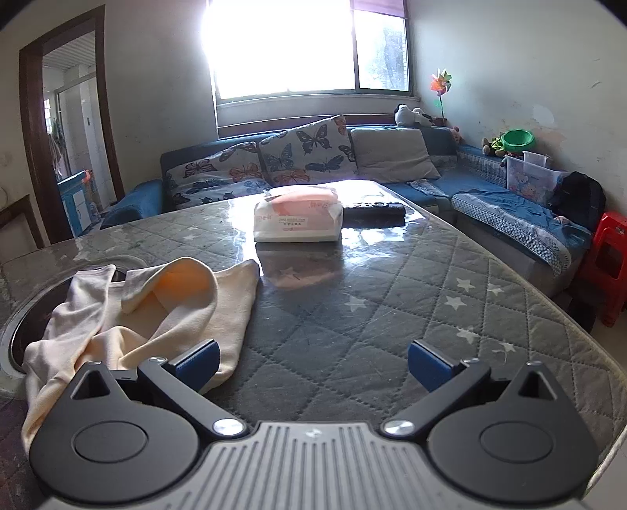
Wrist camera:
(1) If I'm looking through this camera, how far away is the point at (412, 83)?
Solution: Depth: 258.6cm.
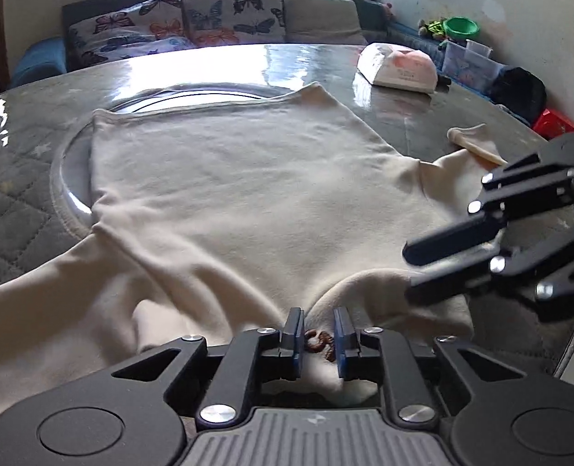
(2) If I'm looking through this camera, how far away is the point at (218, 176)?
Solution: Depth: 27.2cm.
